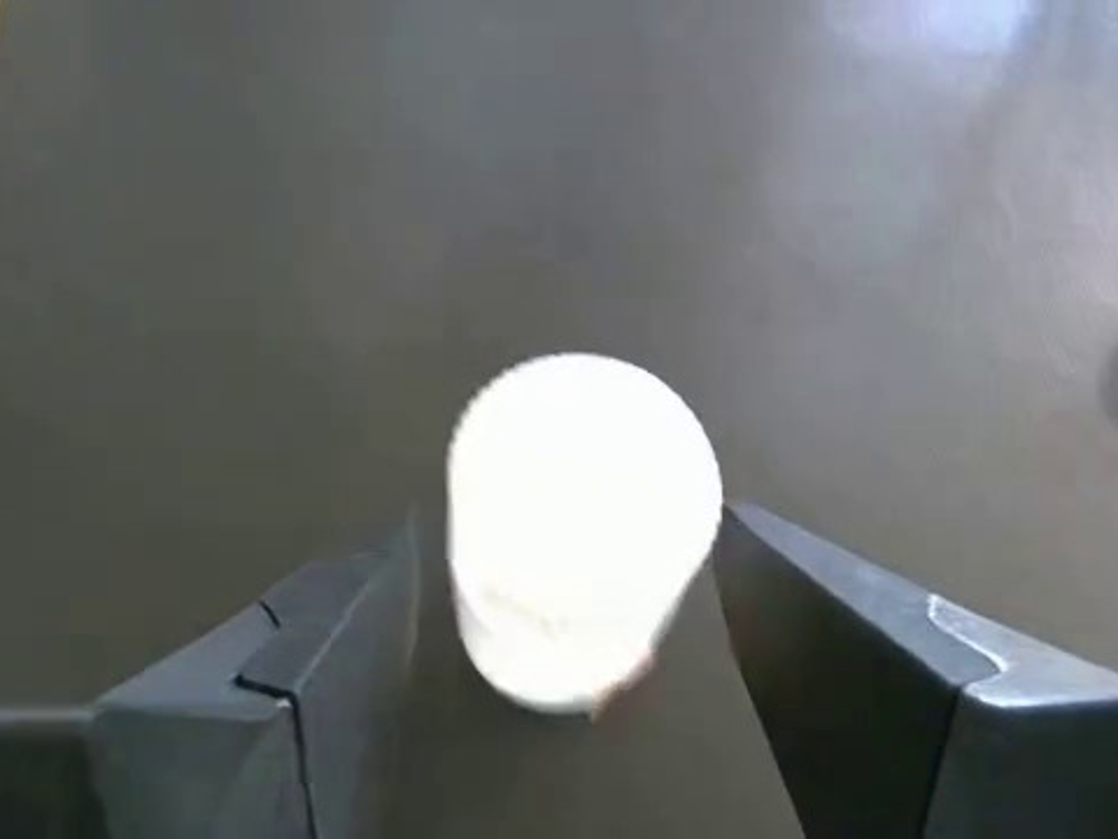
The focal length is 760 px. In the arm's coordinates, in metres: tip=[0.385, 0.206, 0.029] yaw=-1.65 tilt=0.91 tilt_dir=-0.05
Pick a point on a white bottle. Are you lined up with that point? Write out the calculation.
White bottle: pixel (583, 525)
Going straight down, the gripper lands at: (585, 544)
Gap right in the image ≈ -0.002 m
Gap up in the image ≈ -0.006 m, after correcting for the viewing angle (in raw pixels, the point is above the landing spot)
Image right, in the arm's axes = (cos(yaw), sin(yaw)) = (cos(-1.65), sin(-1.65)) = (-0.079, -0.997)
Image up, in the arm's axes = (-sin(yaw), cos(yaw)) = (0.997, -0.079)
Move = gap right * image right + gap up * image up = -0.002 * (-0.079, -0.997) + (-0.006) * (0.997, -0.079) = (-0.006, 0.002) m
Target = tip + move = (0.385, 0.206) + (-0.006, 0.002) = (0.379, 0.208) m
Length of the move = sqrt((-0.006)^2 + 0.002^2) = 0.006 m
Lined up (within 0.02 m)? 0.006 < 0.02, so yes
